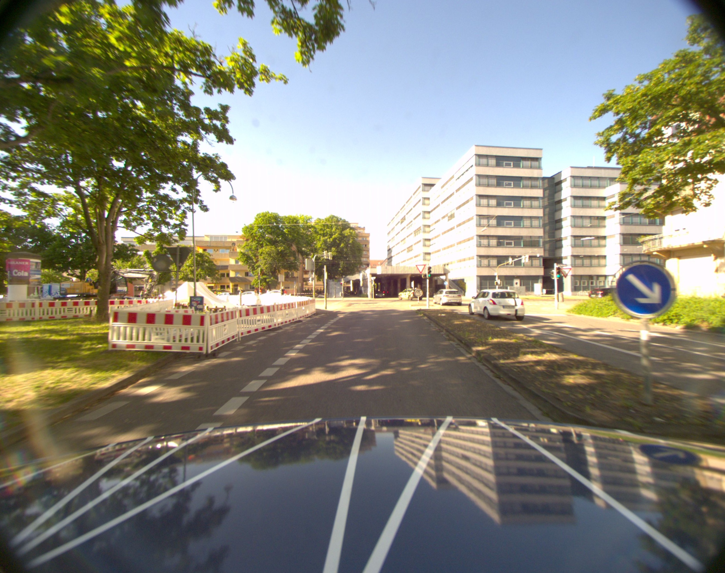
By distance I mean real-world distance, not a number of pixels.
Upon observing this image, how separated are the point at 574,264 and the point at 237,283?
69173mm

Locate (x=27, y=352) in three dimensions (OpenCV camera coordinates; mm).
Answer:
(-8596, 1615, 6508)

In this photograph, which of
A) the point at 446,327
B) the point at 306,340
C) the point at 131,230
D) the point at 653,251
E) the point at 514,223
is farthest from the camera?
the point at 514,223

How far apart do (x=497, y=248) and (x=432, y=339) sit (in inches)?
1820

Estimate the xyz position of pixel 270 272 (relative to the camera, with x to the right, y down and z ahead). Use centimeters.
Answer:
(-2097, -380, 5735)

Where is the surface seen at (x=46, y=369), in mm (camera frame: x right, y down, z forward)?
(-6527, 1647, 5226)

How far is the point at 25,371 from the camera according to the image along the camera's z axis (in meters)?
5.07

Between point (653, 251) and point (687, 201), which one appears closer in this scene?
point (687, 201)

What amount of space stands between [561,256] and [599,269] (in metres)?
6.81

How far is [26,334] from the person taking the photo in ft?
30.4

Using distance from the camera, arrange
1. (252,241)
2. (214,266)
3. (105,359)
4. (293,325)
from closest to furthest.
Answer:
1. (105,359)
2. (293,325)
3. (214,266)
4. (252,241)

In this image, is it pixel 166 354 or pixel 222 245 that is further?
pixel 222 245

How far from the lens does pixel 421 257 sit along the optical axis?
7066 centimetres

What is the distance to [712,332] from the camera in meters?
8.89

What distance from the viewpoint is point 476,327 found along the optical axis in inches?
376

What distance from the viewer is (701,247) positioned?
55.1 ft

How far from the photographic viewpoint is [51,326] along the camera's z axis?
1132 cm

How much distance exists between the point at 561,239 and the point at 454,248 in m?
20.1

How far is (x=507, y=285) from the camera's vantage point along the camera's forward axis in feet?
158

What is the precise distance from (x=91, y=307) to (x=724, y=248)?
37.3 metres

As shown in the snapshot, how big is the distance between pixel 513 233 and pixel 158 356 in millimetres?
54736

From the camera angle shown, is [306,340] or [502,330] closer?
[306,340]

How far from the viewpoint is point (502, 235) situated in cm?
4790
